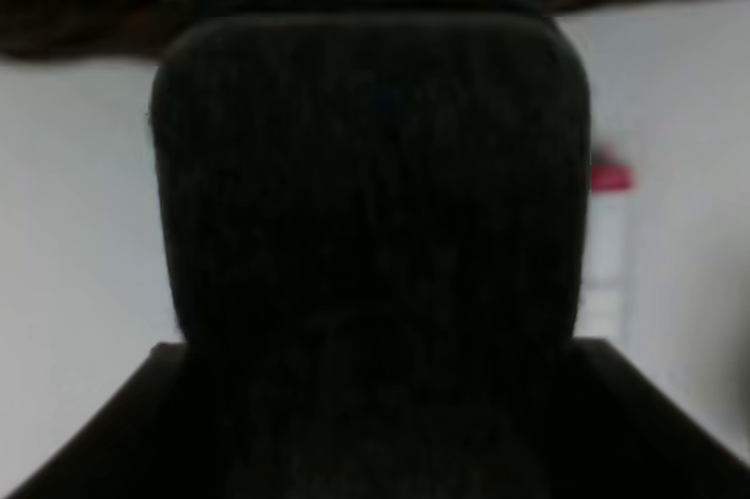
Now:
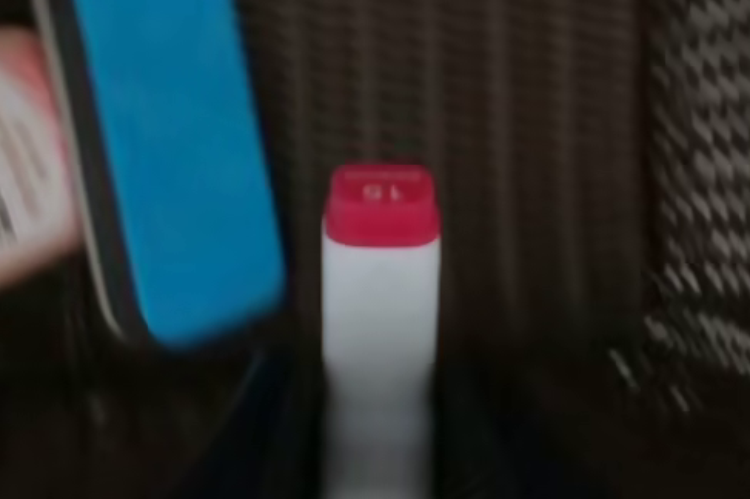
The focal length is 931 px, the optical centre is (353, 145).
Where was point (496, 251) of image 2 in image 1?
out of view
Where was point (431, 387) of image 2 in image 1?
on the gripper
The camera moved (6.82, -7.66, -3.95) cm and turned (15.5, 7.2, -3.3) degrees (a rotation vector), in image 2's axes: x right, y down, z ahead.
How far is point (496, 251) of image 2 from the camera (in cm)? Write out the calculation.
In image 1: out of view, so can't triangulate
Estimated depth: about 29.3 cm
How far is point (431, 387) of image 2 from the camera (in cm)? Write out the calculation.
In image 1: it moves with the camera, so can't triangulate
Estimated depth: about 10.5 cm
